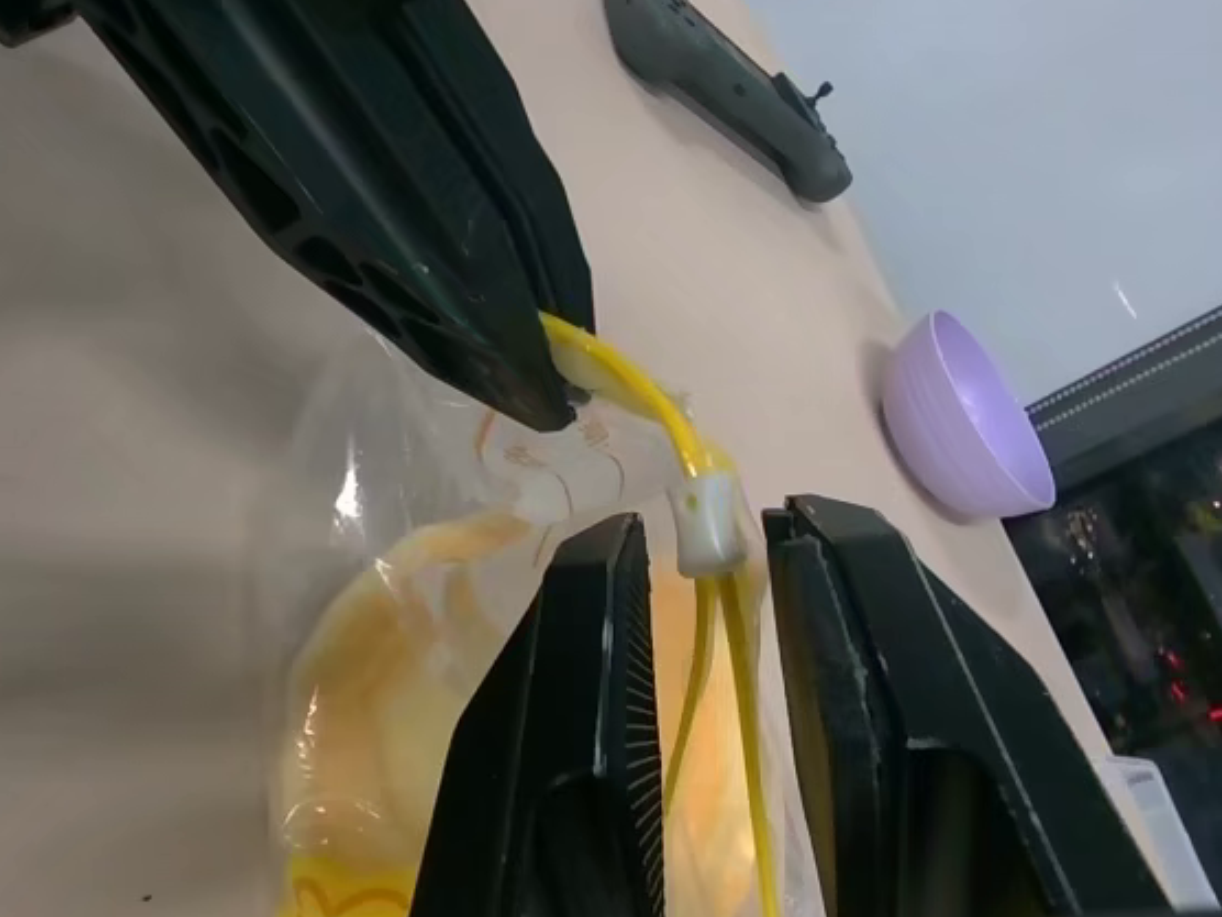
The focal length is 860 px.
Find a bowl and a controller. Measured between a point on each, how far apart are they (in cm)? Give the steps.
Bowl: at (963, 438), depth ≈ 45.5 cm
Controller: at (667, 38), depth ≈ 44.3 cm
Gap across the image ≈ 26.0 cm
Depth gap = 45.5 − 44.3 = 1.2 cm
Straight-line distance = √(gap across the image² + depth gap²) = √(26.0² + 1.2²) = 26.0 cm
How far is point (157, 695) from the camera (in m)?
0.151
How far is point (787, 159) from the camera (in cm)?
55.4
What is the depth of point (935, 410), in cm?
46.3
